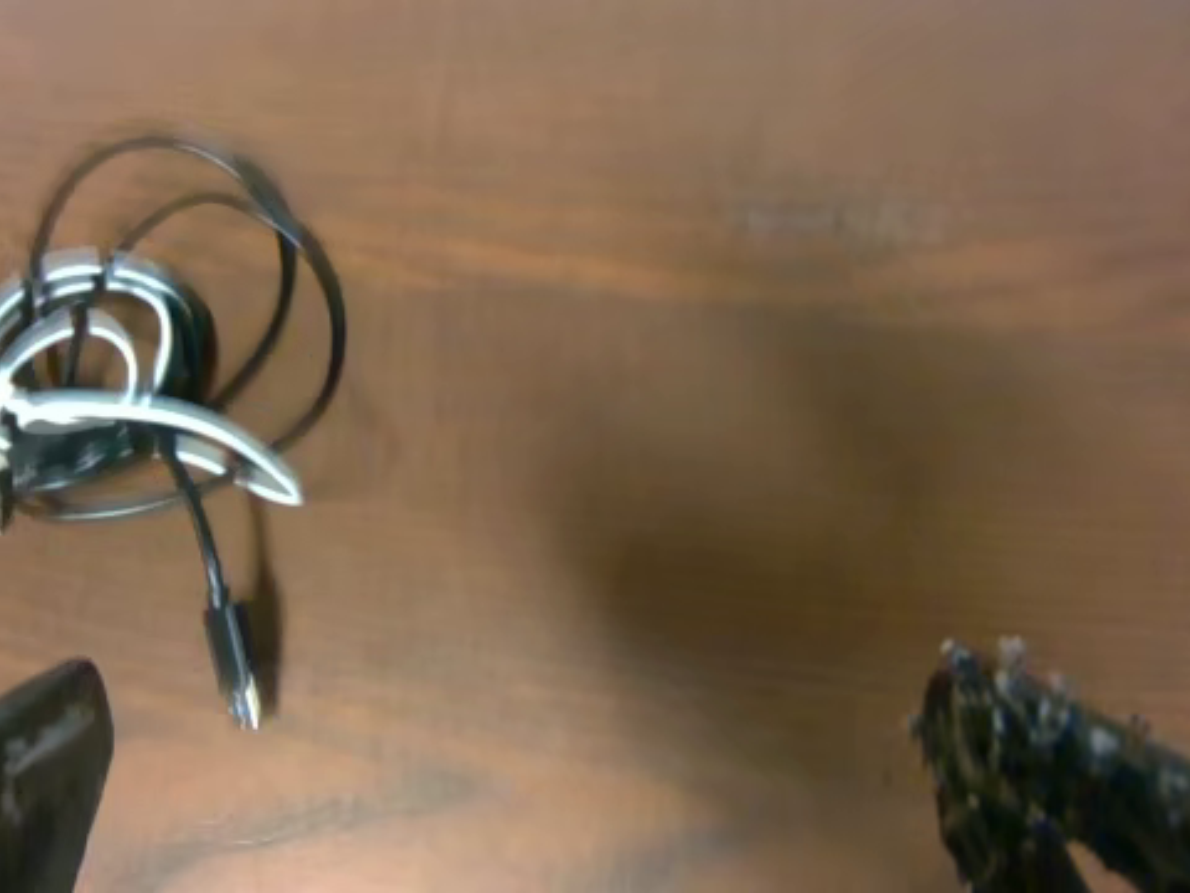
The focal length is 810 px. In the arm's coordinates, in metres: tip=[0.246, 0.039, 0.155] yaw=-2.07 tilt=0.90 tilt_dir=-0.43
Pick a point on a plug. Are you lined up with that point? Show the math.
Plug: pixel (226, 621)
Spot straight below the gripper: (551, 805)
Offset right in the picture ≈ -0.103 m
Offset up in the picture ≈ 0.052 m
Picture right, in the arm's axes = (cos(yaw), sin(yaw)) = (cos(-2.07), sin(-2.07)) = (-0.479, -0.878)
Picture up, in the arm's axes = (-sin(yaw), cos(yaw)) = (0.878, -0.479)
Move = offset right × picture right + offset up × picture up = -0.103 × (-0.479, -0.878) + 0.052 × (0.878, -0.479) = (0.095, 0.066) m
Target = tip + move = (0.246, 0.039) + (0.095, 0.066) = (0.341, 0.105) m
Distance to move = √(0.095² + 0.066²) = 0.116 m
Lined up (within 0.02 m)? 0.116 ≥ 0.02, so no
